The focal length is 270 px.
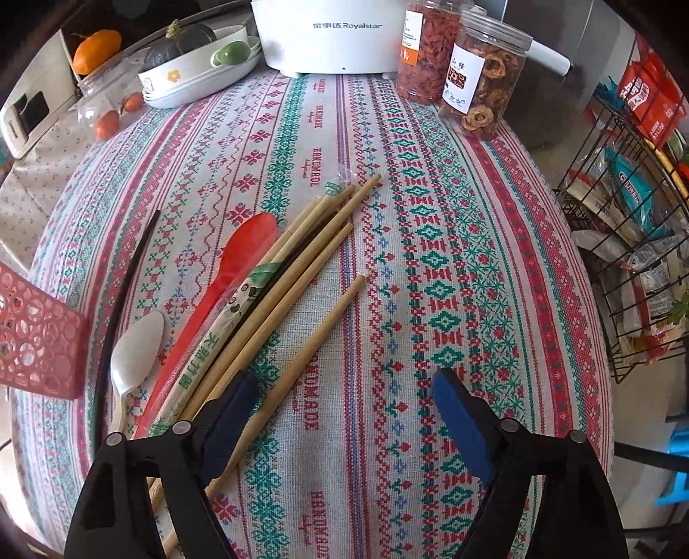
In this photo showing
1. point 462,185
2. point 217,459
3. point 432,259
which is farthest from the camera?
point 462,185

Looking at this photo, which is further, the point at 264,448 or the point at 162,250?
the point at 162,250

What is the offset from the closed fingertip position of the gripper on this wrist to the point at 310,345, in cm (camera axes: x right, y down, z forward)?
(-1.8, -1.7, -1.0)

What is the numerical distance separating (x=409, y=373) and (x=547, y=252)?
0.13 meters

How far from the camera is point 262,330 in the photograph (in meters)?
0.12

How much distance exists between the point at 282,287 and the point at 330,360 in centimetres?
4.2

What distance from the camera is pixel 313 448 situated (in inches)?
4.11

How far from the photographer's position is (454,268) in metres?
0.14

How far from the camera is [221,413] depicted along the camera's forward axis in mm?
76

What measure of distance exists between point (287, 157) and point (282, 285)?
0.344 feet

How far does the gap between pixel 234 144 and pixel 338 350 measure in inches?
7.28

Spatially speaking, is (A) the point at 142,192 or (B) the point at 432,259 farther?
(A) the point at 142,192

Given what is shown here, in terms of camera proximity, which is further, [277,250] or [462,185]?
[462,185]

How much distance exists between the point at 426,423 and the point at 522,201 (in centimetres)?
16.7

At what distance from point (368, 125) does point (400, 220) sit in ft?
0.34

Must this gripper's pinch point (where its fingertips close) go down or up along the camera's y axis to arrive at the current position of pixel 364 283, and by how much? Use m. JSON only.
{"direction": "up", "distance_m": 0.046}

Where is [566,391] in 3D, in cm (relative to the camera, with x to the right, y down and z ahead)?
(12.4, 5.0, 10.5)

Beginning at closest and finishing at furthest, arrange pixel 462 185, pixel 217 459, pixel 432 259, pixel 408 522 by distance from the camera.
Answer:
pixel 217 459, pixel 408 522, pixel 432 259, pixel 462 185

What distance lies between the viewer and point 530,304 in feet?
0.42

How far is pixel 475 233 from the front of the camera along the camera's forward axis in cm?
14.4

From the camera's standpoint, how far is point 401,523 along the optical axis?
8.9 centimetres

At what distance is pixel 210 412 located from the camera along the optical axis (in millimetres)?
76

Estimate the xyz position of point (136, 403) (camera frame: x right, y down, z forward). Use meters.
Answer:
(-0.119, 0.057, 0.108)

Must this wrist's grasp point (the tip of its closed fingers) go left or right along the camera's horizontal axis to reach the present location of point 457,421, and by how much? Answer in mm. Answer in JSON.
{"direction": "right", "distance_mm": 39}

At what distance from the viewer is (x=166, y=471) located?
1.92 inches

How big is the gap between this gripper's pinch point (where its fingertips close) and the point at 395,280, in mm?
53

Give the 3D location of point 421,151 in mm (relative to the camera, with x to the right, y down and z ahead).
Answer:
(57, -114, 171)
